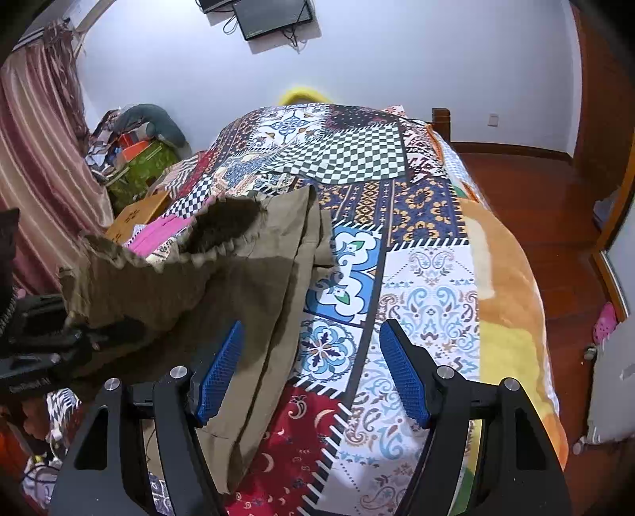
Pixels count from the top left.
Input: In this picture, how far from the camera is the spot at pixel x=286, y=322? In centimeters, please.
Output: 20.1 centimeters
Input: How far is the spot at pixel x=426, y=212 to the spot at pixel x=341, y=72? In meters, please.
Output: 1.306 meters
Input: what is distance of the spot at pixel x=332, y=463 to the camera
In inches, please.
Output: 5.1 inches
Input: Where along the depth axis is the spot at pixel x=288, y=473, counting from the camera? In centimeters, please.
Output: 12.2 centimeters
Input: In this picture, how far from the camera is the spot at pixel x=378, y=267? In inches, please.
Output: 10.3 inches
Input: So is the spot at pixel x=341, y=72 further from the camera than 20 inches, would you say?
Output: yes
